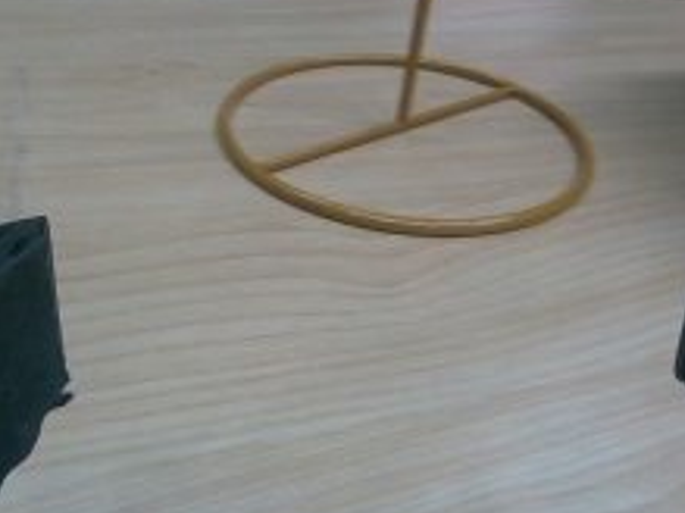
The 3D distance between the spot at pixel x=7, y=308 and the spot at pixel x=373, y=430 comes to 0.109 metres.
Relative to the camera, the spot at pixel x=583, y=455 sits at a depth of 0.169 metres.
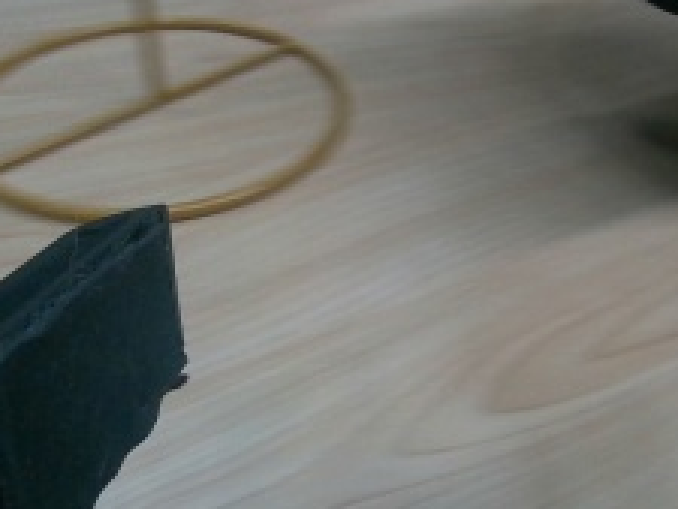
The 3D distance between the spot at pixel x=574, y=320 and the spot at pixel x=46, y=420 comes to 0.169 metres.
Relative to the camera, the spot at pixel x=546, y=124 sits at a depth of 0.289 metres.
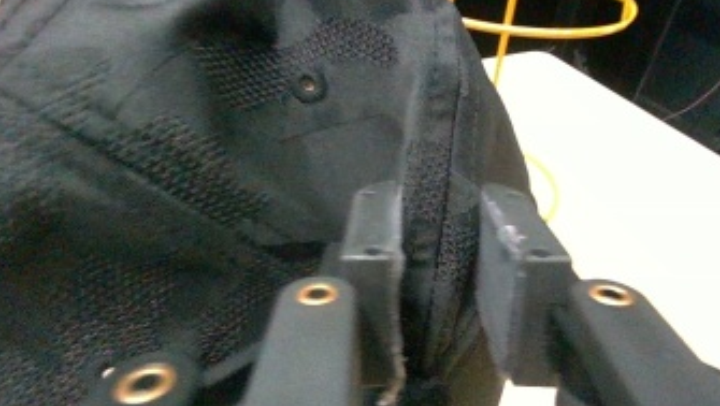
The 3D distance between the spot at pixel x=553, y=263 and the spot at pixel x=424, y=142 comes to 0.036 metres.
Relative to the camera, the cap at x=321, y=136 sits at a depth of 0.102 metres.
